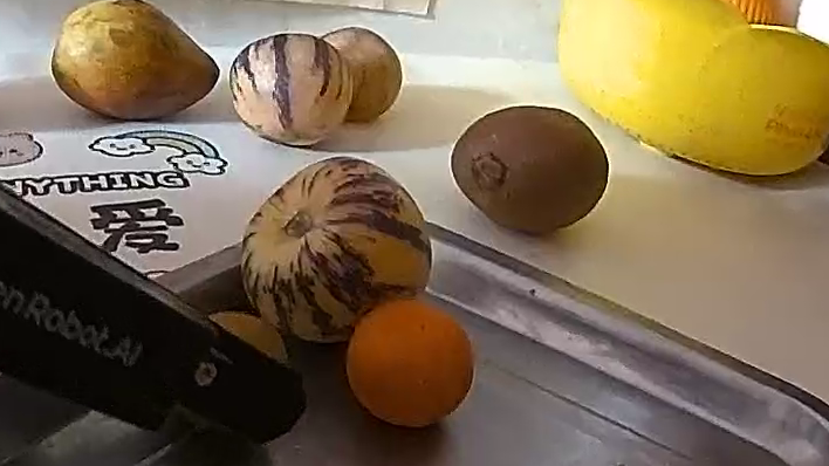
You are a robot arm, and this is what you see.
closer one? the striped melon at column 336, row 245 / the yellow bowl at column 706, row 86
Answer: striped melon
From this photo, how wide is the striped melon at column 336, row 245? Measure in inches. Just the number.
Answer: 2.0
